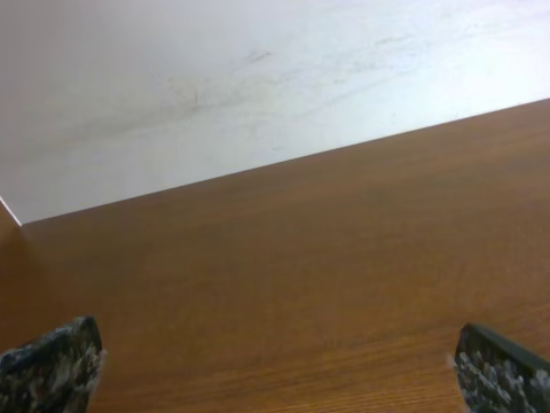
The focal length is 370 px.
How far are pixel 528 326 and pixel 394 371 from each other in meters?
0.102

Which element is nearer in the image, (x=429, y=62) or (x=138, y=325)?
(x=138, y=325)

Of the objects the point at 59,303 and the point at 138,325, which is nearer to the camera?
the point at 138,325

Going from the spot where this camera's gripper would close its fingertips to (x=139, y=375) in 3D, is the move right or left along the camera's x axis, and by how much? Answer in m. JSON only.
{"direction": "left", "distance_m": 0.118}

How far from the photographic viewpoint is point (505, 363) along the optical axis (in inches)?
2.98

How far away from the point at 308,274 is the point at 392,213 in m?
0.125

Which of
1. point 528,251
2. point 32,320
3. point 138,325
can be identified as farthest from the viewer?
point 32,320

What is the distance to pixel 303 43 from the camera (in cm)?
53.9

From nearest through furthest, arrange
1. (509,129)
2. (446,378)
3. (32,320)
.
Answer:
(446,378) → (32,320) → (509,129)

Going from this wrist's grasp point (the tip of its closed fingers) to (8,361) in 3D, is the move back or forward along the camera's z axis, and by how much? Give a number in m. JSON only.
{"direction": "back", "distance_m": 0.027}

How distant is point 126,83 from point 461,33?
50.2cm

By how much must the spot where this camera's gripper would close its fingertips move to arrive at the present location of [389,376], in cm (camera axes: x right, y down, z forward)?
(7.8, 8.5, 16.1)

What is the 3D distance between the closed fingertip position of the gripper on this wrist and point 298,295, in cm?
26.0

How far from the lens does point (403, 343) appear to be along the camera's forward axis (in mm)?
275

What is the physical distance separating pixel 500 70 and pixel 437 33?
4.61 inches

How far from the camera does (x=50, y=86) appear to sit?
0.583m

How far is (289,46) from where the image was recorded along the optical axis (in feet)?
1.775

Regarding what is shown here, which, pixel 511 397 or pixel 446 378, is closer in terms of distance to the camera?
pixel 511 397

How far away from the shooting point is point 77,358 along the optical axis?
84 mm

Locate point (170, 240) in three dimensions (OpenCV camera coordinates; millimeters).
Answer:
(-141, 46, 507)

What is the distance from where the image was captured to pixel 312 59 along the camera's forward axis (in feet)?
1.801

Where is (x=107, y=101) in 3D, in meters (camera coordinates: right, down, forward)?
(-0.264, -0.165, 0.591)

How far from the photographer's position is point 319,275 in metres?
0.365

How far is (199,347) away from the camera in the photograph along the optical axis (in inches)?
12.95

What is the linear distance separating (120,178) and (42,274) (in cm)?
20.5

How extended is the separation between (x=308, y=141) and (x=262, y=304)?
33.4 cm

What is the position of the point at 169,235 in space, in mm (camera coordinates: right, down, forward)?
(-146, 40, 518)
